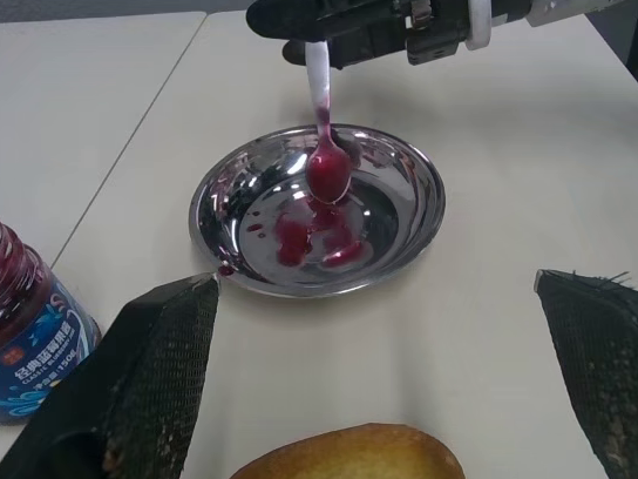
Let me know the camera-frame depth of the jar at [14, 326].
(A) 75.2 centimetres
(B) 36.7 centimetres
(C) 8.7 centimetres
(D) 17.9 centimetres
D
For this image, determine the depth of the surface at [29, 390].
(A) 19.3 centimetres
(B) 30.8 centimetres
A
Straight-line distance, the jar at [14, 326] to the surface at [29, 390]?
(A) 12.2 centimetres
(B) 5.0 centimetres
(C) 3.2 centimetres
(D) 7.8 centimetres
C
